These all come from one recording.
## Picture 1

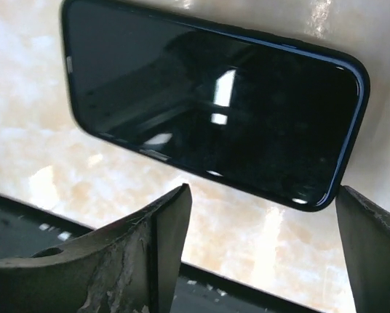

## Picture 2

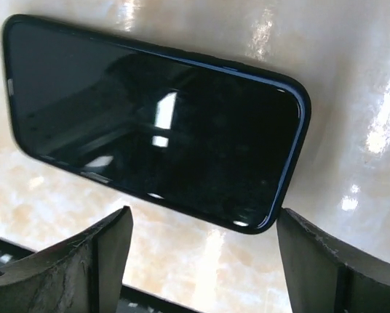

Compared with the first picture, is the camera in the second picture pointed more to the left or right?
right
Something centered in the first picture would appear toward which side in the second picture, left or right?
left
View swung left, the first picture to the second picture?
no
